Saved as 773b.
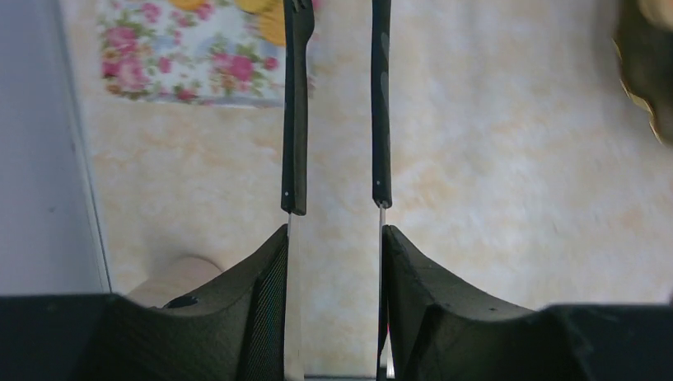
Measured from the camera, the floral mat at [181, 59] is 350 mm away.
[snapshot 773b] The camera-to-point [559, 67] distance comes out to 319 mm.
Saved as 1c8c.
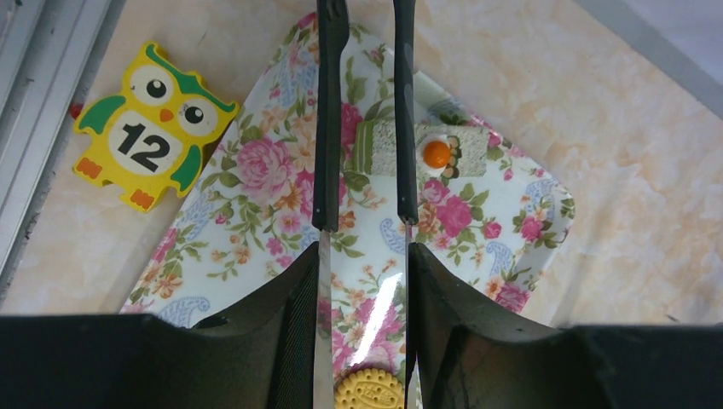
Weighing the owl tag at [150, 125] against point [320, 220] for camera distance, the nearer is point [320, 220].
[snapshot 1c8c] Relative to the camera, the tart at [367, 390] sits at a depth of 228 mm.
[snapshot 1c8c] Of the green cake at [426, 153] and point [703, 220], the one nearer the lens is the green cake at [426, 153].
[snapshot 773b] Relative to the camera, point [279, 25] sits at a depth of 325 mm.
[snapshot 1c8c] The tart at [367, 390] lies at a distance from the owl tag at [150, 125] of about 192 mm.
